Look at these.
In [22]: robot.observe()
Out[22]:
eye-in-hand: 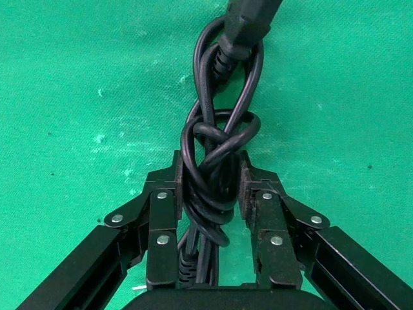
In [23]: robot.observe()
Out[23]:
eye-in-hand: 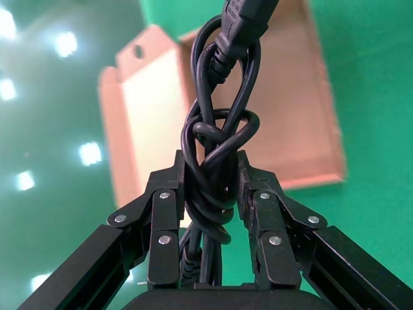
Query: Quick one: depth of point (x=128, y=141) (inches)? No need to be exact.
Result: 21 in.
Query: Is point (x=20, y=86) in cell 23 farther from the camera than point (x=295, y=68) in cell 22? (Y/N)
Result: Y.
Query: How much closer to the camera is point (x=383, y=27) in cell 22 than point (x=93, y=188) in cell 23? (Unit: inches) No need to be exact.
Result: 18 in.
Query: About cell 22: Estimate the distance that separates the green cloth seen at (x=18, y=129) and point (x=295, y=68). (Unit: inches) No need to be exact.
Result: 8 in.
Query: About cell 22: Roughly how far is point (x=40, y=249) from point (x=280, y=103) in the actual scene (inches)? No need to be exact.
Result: 9 in.
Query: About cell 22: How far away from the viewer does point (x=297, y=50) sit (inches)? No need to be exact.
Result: 7 in.
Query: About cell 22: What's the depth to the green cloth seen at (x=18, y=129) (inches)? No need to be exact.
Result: 8 in.
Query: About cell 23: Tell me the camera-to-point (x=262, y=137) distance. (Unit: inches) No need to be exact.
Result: 17 in.
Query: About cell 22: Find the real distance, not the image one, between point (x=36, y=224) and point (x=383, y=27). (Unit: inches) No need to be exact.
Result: 11 in.
